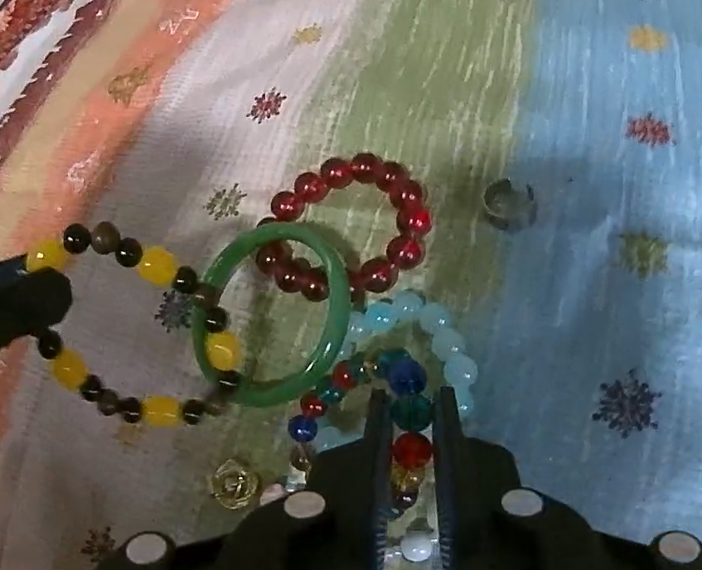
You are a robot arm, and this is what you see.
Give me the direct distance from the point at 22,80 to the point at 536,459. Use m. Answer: Around 0.565 m, point to point.
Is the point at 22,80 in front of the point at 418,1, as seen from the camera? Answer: No.
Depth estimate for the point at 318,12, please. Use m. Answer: That's 0.289 m.
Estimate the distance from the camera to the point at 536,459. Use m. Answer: Its depth is about 0.152 m.
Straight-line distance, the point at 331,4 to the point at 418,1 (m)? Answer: It comes to 0.059 m.
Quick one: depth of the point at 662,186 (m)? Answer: Somewhere near 0.173 m.
